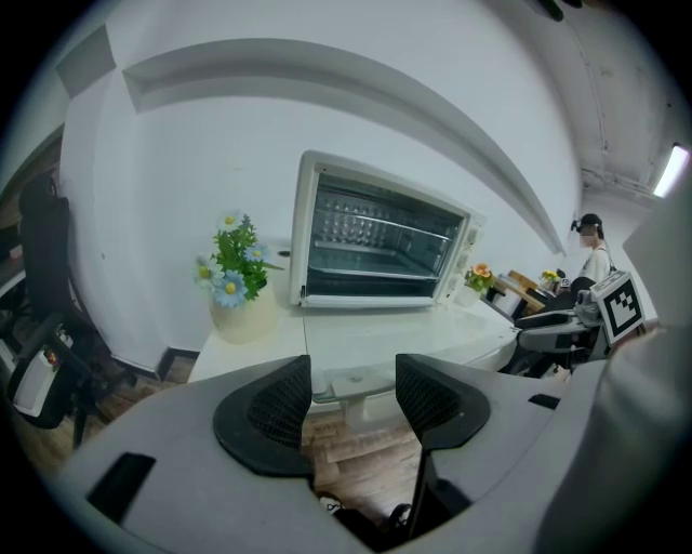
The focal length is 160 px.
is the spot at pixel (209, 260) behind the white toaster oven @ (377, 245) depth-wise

no

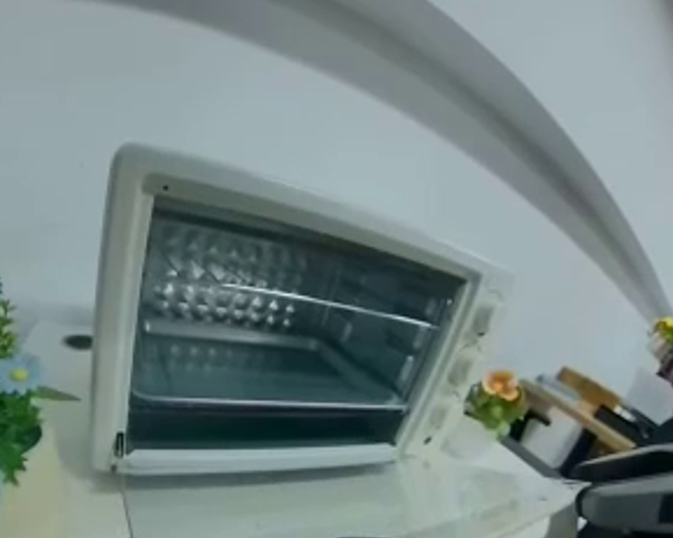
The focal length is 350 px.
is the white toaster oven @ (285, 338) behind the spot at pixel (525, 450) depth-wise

no

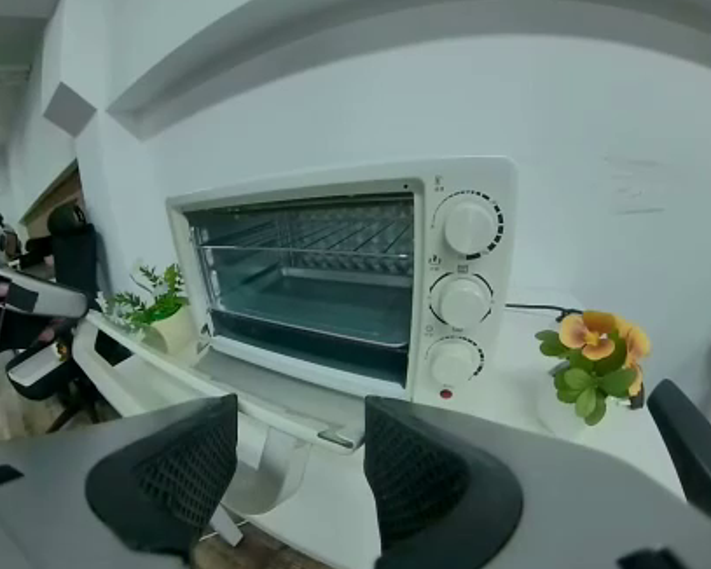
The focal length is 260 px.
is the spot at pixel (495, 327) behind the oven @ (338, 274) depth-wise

no

